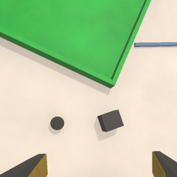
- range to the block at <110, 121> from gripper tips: 97 mm.
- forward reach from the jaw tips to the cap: 99 mm.
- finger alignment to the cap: Left 53 mm, up 4 mm.
